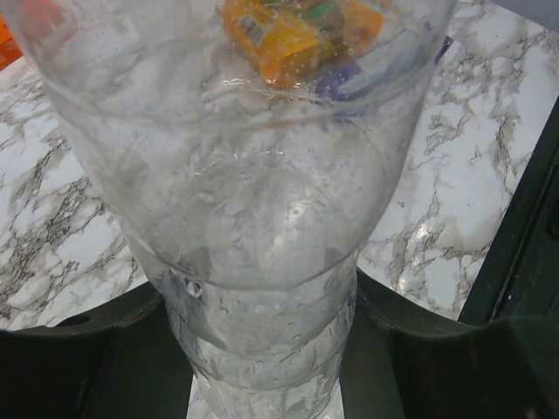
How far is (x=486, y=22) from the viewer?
0.525 metres

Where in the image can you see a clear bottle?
(262,217)

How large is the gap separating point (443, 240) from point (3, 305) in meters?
0.454

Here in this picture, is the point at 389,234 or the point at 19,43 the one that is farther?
the point at 19,43

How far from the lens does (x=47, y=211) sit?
0.360 metres

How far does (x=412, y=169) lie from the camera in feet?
1.358

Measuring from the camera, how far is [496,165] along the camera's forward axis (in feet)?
1.397

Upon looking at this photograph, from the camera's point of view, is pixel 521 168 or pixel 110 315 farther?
pixel 521 168

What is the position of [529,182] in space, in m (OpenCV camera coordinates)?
(0.311, -0.040, 0.424)

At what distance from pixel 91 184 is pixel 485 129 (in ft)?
1.606

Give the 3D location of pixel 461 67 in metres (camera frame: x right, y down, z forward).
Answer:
(0.257, -0.209, 0.485)

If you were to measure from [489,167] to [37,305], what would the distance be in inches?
20.69

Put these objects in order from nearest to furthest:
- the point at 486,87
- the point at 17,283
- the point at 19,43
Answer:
the point at 17,283 → the point at 19,43 → the point at 486,87

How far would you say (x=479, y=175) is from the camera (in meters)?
0.419

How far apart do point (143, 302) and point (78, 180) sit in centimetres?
35.1

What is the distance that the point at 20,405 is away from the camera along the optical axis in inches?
1.85

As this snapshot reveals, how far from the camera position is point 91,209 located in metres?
0.365

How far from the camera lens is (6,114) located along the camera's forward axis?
40.1cm
